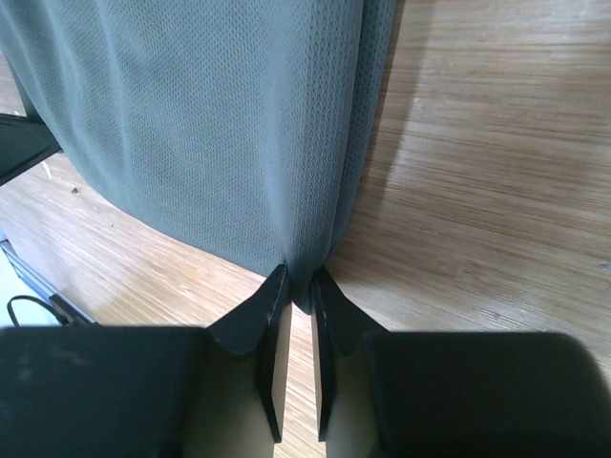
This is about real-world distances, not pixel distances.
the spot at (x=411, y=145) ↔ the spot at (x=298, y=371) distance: 14.5 cm
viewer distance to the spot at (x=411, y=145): 10.2 cm
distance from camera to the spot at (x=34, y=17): 18.3 cm
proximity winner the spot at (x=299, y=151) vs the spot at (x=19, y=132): the spot at (x=299, y=151)
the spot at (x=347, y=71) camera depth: 9.6 cm
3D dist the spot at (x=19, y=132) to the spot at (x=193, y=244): 13.6 cm
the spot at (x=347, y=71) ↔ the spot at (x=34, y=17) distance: 18.0 cm
